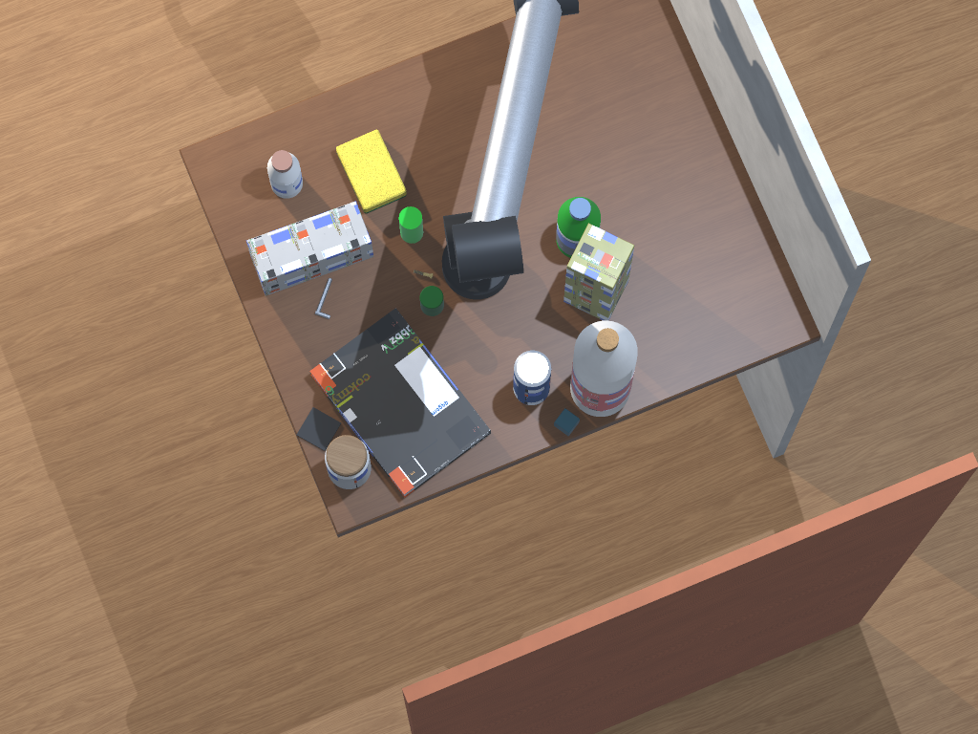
- Give me the range from the camera to the sponge at column 371, row 171. Round it. Don't use digits.
- four hundred eighty-three centimetres
- Give me the range from the camera to the bottle at column 285, row 174. Round it. Don't use digits.
- four hundred seventy-six centimetres
- Give me the range from the camera to the point at column 293, row 92. Round it. Don't use digits.
- five hundred eighty-one centimetres
- Give me the range from the camera to the cylinder at column 432, row 300. Round it. Don't use digits.
- four hundred seventy-seven centimetres
- Give me the range from the camera to the point at column 327, row 214. Round it. Don't use digits.
- four hundred seventy-six centimetres
